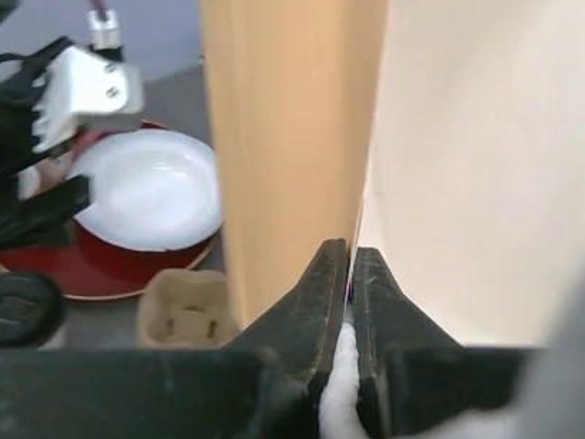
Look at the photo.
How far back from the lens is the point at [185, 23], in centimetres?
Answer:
99.6 centimetres
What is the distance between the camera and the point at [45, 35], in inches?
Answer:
33.0 inches
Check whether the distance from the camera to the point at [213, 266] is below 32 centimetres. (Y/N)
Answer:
N
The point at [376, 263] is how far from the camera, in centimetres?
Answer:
12.2 centimetres
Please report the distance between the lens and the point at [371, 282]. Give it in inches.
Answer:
4.3 inches
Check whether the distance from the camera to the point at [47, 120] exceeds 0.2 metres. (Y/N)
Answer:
Y
